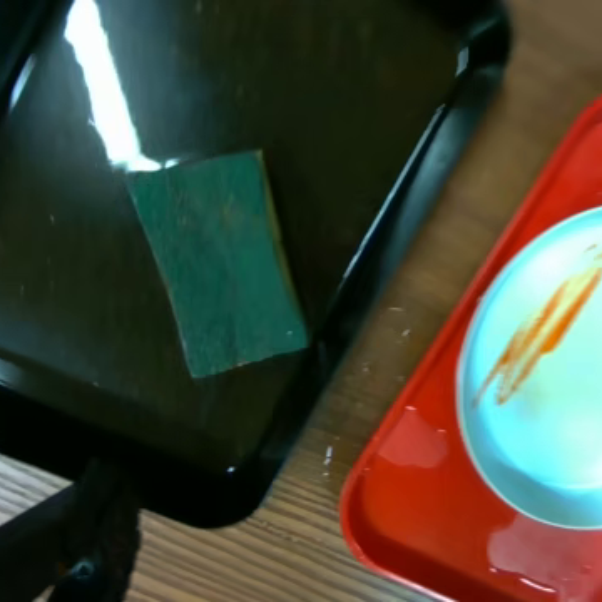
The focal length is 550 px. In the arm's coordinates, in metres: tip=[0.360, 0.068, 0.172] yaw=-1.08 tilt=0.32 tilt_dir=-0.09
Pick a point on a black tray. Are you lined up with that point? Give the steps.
Black tray: at (14, 336)
Where the gripper would land: (313, 300)
Offset right in the image: about -0.139 m
Offset up in the image: about -0.014 m
Image right, in the arm's axes = (cos(yaw), sin(yaw)) = (cos(-1.08), sin(-1.08)) = (0.471, -0.882)
Image up, in the arm's axes = (-sin(yaw), cos(yaw)) = (0.882, 0.471)
Move = offset right * image right + offset up * image up = -0.139 * (0.471, -0.882) + (-0.014) * (0.882, 0.471) = (-0.078, 0.116) m
Goal = tip + move = (0.360, 0.068) + (-0.078, 0.116) = (0.282, 0.184) m
Length of the move = sqrt((-0.078)^2 + 0.116^2) = 0.140 m
Lined up (within 0.02 m)? 0.140 >= 0.02, so no
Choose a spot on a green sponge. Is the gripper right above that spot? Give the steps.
Green sponge: at (203, 199)
Where the gripper would land: (313, 300)
Offset right in the image: about -0.047 m
Offset up in the image: about 0.050 m
Image right, in the arm's axes = (cos(yaw), sin(yaw)) = (cos(-1.08), sin(-1.08)) = (0.471, -0.882)
Image up, in the arm's axes = (-sin(yaw), cos(yaw)) = (0.882, 0.471)
Move = offset right * image right + offset up * image up = -0.047 * (0.471, -0.882) + 0.050 * (0.882, 0.471) = (0.022, 0.065) m
Goal = tip + move = (0.360, 0.068) + (0.022, 0.065) = (0.382, 0.133) m
Length of the move = sqrt(0.022^2 + 0.065^2) = 0.069 m
Lined up (within 0.02 m)? 0.069 >= 0.02, so no
